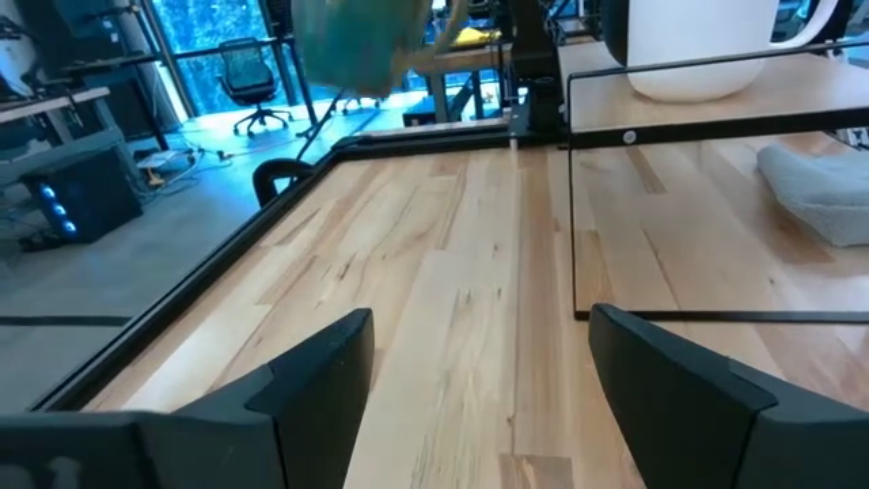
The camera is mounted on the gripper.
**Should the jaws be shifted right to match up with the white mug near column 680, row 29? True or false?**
True

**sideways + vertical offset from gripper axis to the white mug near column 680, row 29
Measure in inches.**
right: 5.6 / up: 3.6

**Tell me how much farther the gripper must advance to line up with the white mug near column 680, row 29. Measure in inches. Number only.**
8.3

